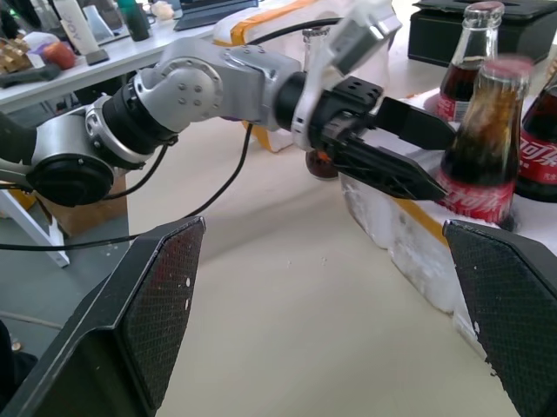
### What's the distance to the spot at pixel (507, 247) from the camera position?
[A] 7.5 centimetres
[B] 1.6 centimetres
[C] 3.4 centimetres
[A] 7.5 centimetres

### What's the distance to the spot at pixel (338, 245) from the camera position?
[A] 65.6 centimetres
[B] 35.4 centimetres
[B] 35.4 centimetres

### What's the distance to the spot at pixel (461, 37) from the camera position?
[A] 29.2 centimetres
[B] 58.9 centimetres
[A] 29.2 centimetres

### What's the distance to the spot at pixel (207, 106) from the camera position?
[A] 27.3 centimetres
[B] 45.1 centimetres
[A] 27.3 centimetres

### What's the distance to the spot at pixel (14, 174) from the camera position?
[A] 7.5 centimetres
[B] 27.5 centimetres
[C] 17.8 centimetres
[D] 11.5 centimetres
[B] 27.5 centimetres

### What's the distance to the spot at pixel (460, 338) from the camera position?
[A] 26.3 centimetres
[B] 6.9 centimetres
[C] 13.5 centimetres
[A] 26.3 centimetres

